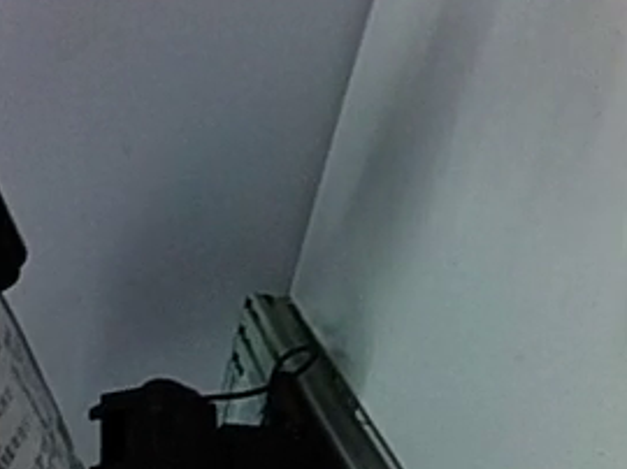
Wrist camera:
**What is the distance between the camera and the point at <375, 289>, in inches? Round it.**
21 inches

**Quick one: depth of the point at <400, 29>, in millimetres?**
572 millimetres

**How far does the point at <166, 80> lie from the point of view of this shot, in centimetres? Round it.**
63 centimetres

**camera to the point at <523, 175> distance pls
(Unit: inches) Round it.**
16 inches

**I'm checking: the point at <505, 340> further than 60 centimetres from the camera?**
no

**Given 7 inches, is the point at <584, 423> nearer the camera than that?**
no

